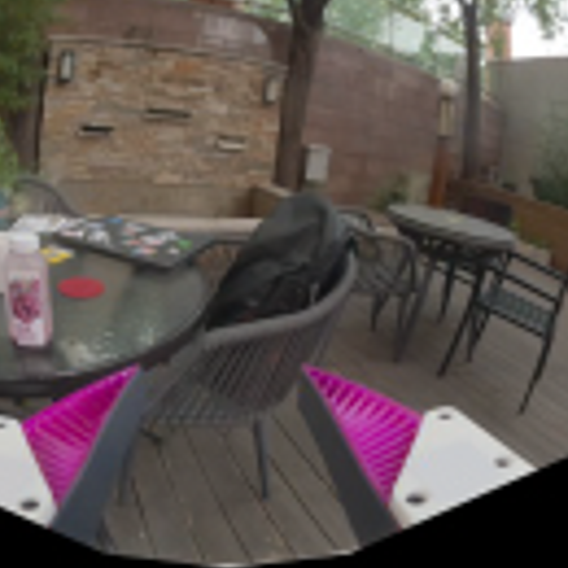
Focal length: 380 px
Operator: Quick sanity check: the point at (246, 255) more than 2100 millimetres out from the camera?
Robot: No.
Operator: camera to the chair seen at (255, 325) distance pls
Don't use digits.
Robot: Seven hundred six millimetres.
